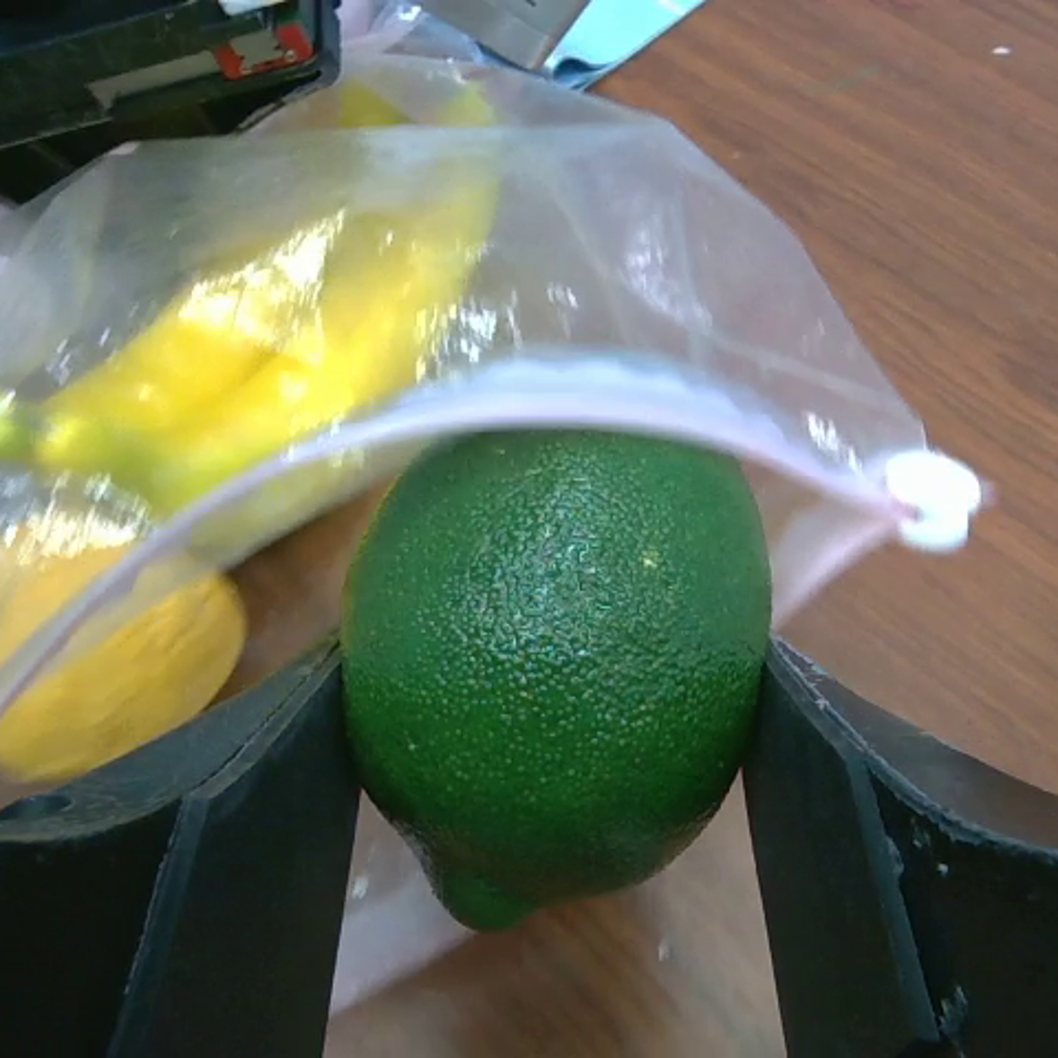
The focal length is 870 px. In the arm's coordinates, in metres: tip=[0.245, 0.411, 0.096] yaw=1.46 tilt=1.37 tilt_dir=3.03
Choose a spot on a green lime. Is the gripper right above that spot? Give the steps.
Green lime: pixel (556, 596)
Spot straight below the gripper: (554, 647)
Offset right in the image ~ 0.000 m
Offset up in the image ~ -0.009 m (as if seen from straight overhead; perspective puts the point's pixel above the landing spot)
Image right, in the arm's axes = (cos(yaw), sin(yaw)) = (cos(1.46), sin(1.46)) = (0.111, 0.994)
Image up, in the arm's axes = (-sin(yaw), cos(yaw)) = (-0.994, 0.111)
Move = offset right * image right + offset up * image up = 0.000 * (0.111, 0.994) + (-0.009) * (-0.994, 0.111) = (0.009, -0.001) m
New position = tip + move = (0.245, 0.411) + (0.009, -0.001) = (0.254, 0.410) m
Length of the move = sqrt(0.009**2 + (-0.001)**2) = 0.009 m
Lined up (within 0.02 m)? 0.009 < 0.02, so yes
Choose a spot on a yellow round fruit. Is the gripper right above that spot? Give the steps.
Yellow round fruit: pixel (82, 662)
Spot straight below the gripper: (554, 647)
Offset right in the image ~ -0.094 m
Offset up in the image ~ 0.005 m
Image right, in the arm's axes = (cos(yaw), sin(yaw)) = (cos(1.46), sin(1.46)) = (0.111, 0.994)
Image up, in the arm's axes = (-sin(yaw), cos(yaw)) = (-0.994, 0.111)
Move = offset right * image right + offset up * image up = -0.094 * (0.111, 0.994) + 0.005 * (-0.994, 0.111) = (-0.015, -0.093) m
New position = tip + move = (0.245, 0.411) + (-0.015, -0.093) = (0.230, 0.318) m
Length of the move = sqrt((-0.015)**2 + (-0.093)**2) = 0.094 m
Lined up (within 0.02 m)? 0.094 >= 0.02, so no
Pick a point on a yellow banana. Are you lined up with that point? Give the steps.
Yellow banana: pixel (258, 353)
Spot straight below the gripper: (554, 647)
Offset right in the image ~ -0.073 m
Offset up in the image ~ 0.085 m
Image right, in the arm's axes = (cos(yaw), sin(yaw)) = (cos(1.46), sin(1.46)) = (0.111, 0.994)
Image up, in the arm's axes = (-sin(yaw), cos(yaw)) = (-0.994, 0.111)
Move = offset right * image right + offset up * image up = -0.073 * (0.111, 0.994) + 0.085 * (-0.994, 0.111) = (-0.093, -0.063) m
New position = tip + move = (0.245, 0.411) + (-0.093, -0.063) = (0.152, 0.348) m
Length of the move = sqrt((-0.093)**2 + (-0.063)**2) = 0.112 m
Lined up (within 0.02 m)? 0.112 >= 0.02, so no
